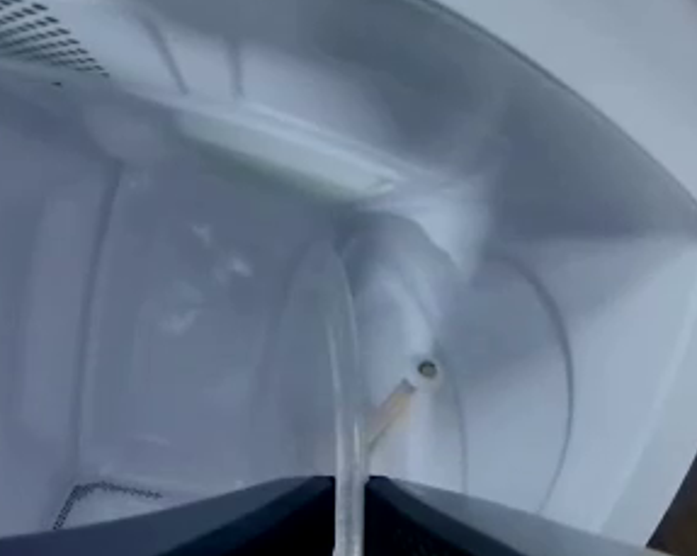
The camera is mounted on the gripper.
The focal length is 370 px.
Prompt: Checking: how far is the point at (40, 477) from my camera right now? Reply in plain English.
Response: The depth is 208 millimetres.

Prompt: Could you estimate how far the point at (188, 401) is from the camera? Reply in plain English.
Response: The depth is 284 millimetres.

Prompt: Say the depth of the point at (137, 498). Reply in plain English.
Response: Estimated at 271 millimetres.

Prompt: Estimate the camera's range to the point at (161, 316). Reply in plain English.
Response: About 267 millimetres.

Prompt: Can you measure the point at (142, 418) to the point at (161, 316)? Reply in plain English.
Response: Straight line: 92 millimetres.

